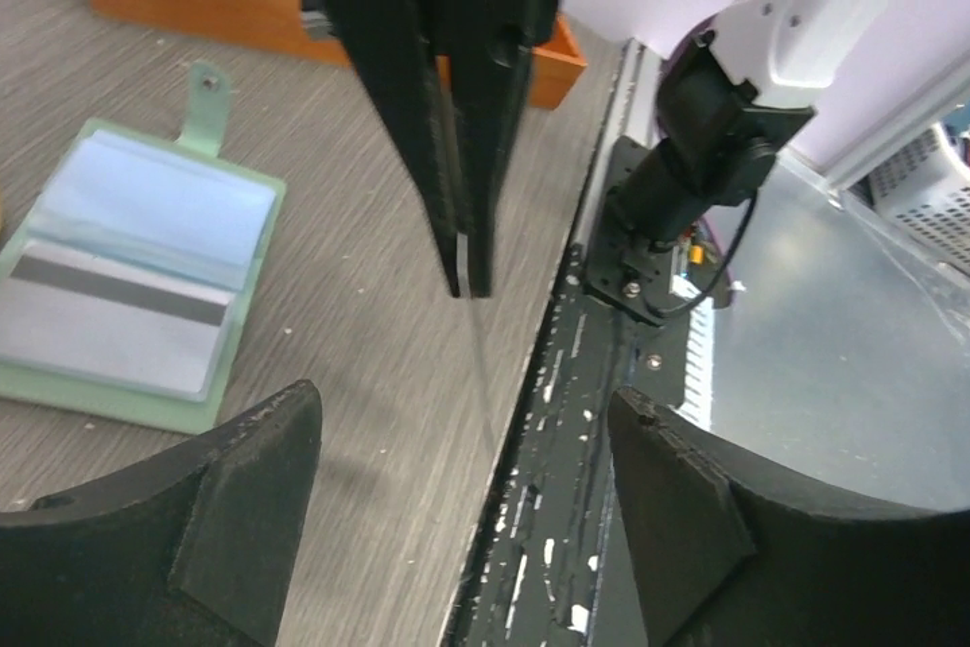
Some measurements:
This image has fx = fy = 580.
(1) After the striped card at column 90, row 337 and the thin white credit card at column 464, row 263 trade places, the thin white credit card at column 464, row 263 ends up on which side of where it started in the image, left or right?
Solution: Left
(2) If the image centre were the origin and the x-axis pointed left, would the striped card at column 90, row 337's x value be positive or negative?
Solution: Positive
(3) Turning the picture 90 degrees clockwise into portrait, which half would hold the holder at column 63, row 394, the bottom or top?
Solution: Top
